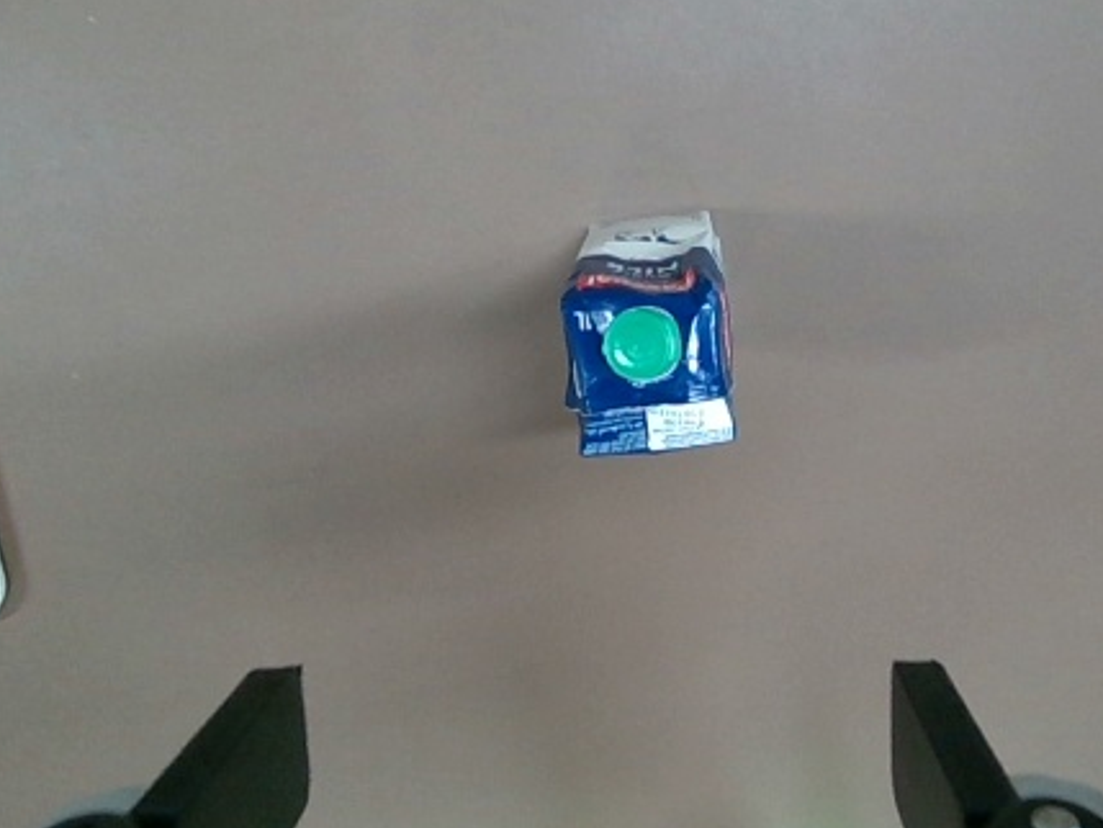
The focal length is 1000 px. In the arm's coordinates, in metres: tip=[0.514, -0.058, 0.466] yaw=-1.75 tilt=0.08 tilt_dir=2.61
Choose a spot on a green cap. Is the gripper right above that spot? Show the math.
Green cap: pixel (644, 338)
Where the gripper would land: (649, 341)
Error right in the picture ≈ -0.003 m
Error up in the picture ≈ 0.001 m
Picture right, in the arm's axes = (cos(yaw), sin(yaw)) = (cos(-1.75), sin(-1.75)) = (-0.178, -0.984)
Picture up, in the arm's axes = (-sin(yaw), cos(yaw)) = (0.984, -0.178)
Move = error right × picture right + error up × picture up = -0.003 × (-0.178, -0.984) + 0.001 × (0.984, -0.178) = (0.002, 0.003) m
New position = tip + move = (0.514, -0.058) + (0.002, 0.003) = (0.516, -0.055) m
Length of the move = √(0.002² + 0.003²) = 0.004 m
Lined up (within 0.02 m)? 0.004 < 0.02, so yes
